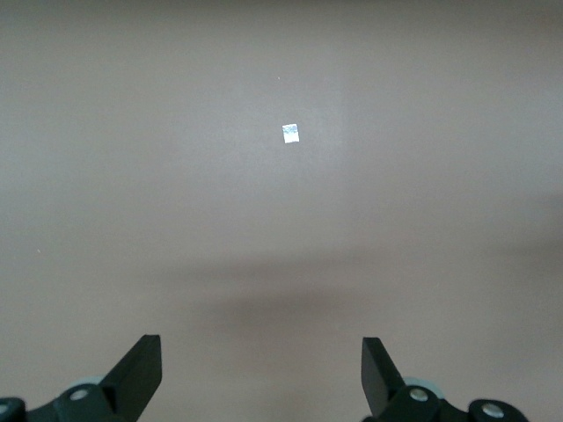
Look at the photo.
> How much distance separates the camera from point 215,257 (cm)?
Roughly 58.8 cm.
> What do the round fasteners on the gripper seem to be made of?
Shiny metal
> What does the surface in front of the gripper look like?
It is a plain, smooth, greyish-beige surface with soft shadows on it.
> Please give distance of the small tag at 290,134 from point 57,49. Report lengths in cm.
About 40.4 cm.
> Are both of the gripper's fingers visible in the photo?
Yes, one finger can be seen at the lower left and the other at the lower right.
